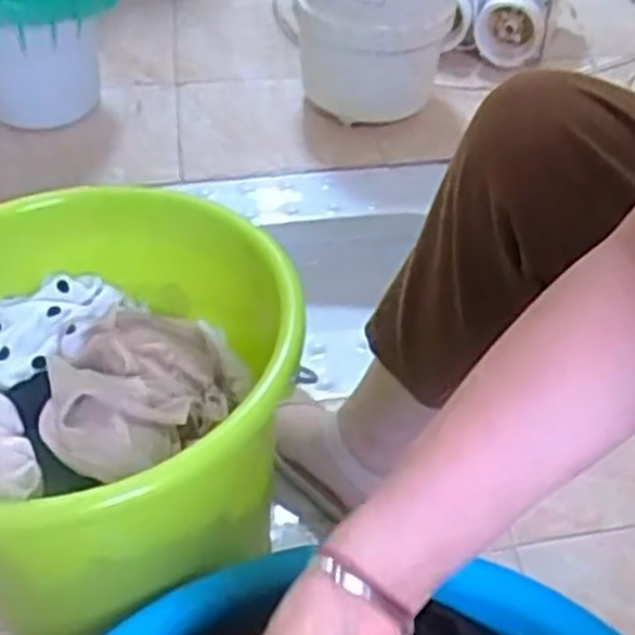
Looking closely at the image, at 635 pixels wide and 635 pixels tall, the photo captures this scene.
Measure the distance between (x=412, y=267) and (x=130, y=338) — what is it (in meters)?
0.25

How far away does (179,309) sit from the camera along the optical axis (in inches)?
30.84

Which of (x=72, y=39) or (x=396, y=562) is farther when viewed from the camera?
(x=72, y=39)

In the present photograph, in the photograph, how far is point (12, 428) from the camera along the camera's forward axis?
62.0 cm

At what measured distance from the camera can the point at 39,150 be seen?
127.3 centimetres

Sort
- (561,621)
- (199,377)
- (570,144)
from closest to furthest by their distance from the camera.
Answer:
(570,144), (561,621), (199,377)

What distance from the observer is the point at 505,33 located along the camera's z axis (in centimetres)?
141.1

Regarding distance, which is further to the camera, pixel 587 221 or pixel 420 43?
pixel 420 43

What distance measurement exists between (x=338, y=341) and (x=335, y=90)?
1.448ft

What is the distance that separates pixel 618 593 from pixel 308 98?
0.83 meters

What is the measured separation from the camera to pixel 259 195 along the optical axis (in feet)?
4.01

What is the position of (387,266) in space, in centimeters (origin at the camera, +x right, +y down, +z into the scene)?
(10.3, -7.5, 123.0)

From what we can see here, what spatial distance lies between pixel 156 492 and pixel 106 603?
0.492ft

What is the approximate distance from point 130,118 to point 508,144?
94.3 centimetres

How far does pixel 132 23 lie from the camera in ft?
4.59

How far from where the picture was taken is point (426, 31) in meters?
1.21

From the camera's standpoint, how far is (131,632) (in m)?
0.59

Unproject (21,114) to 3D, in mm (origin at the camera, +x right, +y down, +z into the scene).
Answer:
(-500, -346, 1471)

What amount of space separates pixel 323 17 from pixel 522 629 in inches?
36.38

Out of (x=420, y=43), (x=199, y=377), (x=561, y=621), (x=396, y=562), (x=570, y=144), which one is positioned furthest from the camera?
(x=420, y=43)

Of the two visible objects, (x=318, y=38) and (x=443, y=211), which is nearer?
(x=443, y=211)

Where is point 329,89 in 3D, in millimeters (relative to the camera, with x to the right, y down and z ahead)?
(19, -343, 1261)

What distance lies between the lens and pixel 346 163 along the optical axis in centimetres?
127.4
